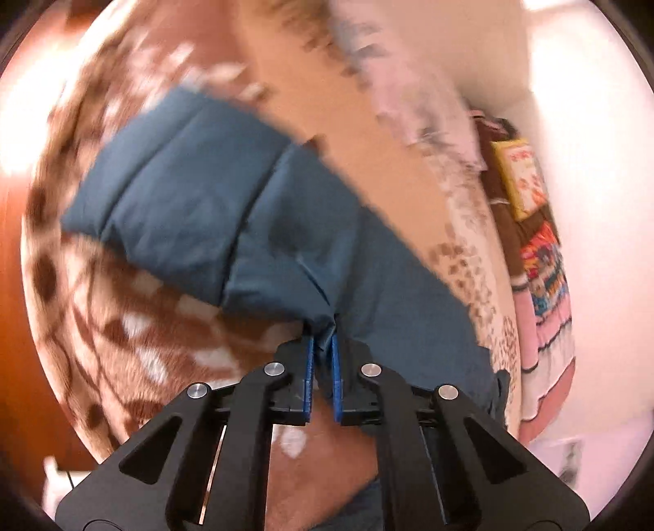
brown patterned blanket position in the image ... (135, 326)
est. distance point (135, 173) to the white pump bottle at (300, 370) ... not visible
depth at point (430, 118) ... 41.6 cm
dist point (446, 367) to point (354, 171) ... 20.8 cm
